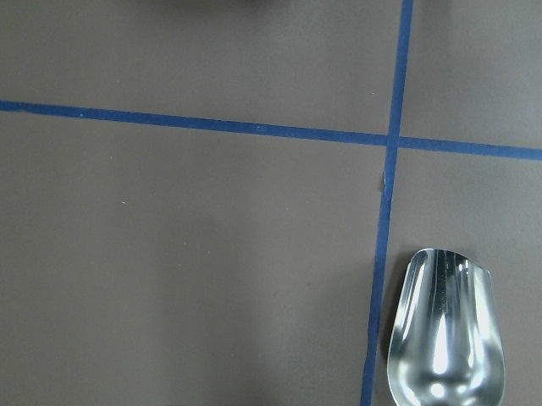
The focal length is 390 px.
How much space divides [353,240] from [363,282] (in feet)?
0.13

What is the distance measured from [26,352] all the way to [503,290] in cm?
44.3

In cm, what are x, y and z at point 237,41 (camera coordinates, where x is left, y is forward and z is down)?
(3.1, 35.4, -14.6)

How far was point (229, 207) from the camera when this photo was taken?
357mm

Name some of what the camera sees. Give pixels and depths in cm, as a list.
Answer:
- metal scoop [444,338]: 33.8 cm

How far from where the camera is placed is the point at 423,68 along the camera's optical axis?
0.35 m

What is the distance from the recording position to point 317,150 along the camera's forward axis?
13.94 inches

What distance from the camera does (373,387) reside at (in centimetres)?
35.7

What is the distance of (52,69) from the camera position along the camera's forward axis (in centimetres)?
35.9

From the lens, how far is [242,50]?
1.163ft

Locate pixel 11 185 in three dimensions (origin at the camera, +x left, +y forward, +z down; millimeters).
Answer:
(242, 362, -15)

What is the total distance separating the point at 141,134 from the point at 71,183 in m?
0.08

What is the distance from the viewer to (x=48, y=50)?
35.9 cm

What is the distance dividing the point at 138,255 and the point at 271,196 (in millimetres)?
134

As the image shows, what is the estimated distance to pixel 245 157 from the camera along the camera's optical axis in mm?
356
